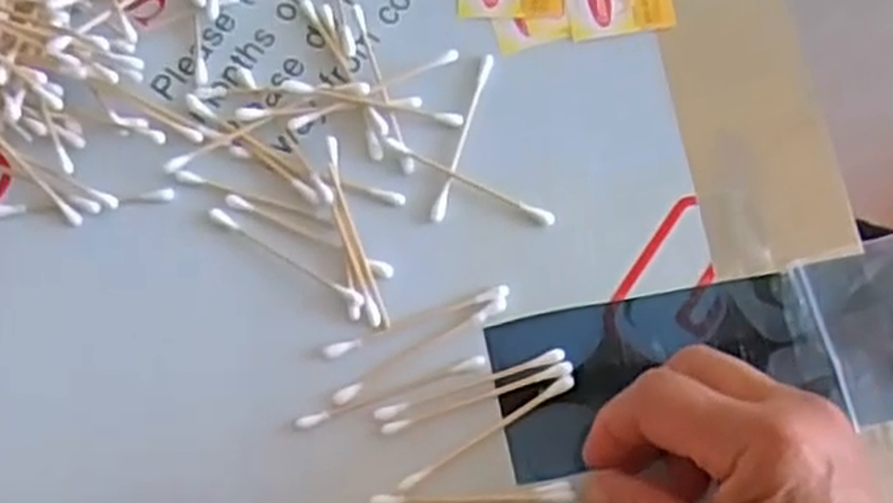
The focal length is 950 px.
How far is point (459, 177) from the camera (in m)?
0.371
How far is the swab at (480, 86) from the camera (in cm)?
37.8
